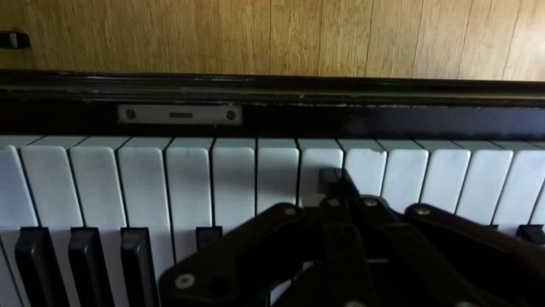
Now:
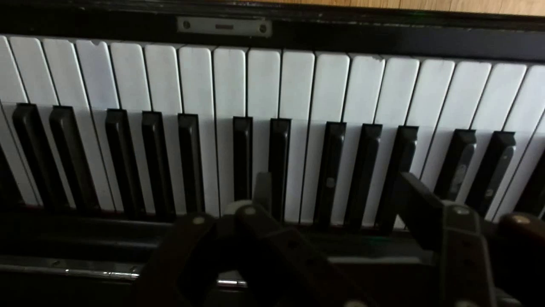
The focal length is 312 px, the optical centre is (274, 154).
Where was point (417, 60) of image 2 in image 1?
[426, 151]
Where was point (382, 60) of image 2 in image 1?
[383, 152]
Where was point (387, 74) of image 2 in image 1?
[390, 168]
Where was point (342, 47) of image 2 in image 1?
[331, 134]
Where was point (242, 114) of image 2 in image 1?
[208, 223]
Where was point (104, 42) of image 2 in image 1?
[13, 146]
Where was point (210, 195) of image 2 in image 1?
out of view
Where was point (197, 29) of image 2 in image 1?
[145, 119]
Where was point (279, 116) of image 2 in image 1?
hidden
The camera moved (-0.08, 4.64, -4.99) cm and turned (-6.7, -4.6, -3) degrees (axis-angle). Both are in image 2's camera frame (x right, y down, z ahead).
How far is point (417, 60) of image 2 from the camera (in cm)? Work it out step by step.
Same point in image 1: (426, 151)
Lens distortion: small
Without the rotation = (426, 151) rotated by (6.7, 4.6, 3) degrees = (460, 122)
Shift in y = 122 - 60 = 62 px
Pixels from centre = 122 - 154 = -32 px
Depth = (focal length * move down - pixels from centre * move ahead) / shift = (312 * 4.64 - (-32) * (-4.99)) / 62 = (1447.68 - 159.68) / 62 = 1288 / 62 = 20.8 cm
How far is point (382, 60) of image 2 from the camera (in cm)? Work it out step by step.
Same point in image 1: (383, 152)
Lens distortion: small
Without the rotation = (383, 152) rotated by (6.7, 4.6, 3) degrees = (414, 121)
Shift in y = 121 - 60 = 61 px
Pixels from centre = 121 - 154 = -33 px
Depth = (focal length * move down - pixels from centre * move ahead) / shift = (312 * 4.64 - (-33) * (-4.99)) / 61 = (1447.68 - 164.67) / 61 = 1283.01 / 61 = 21.0 cm
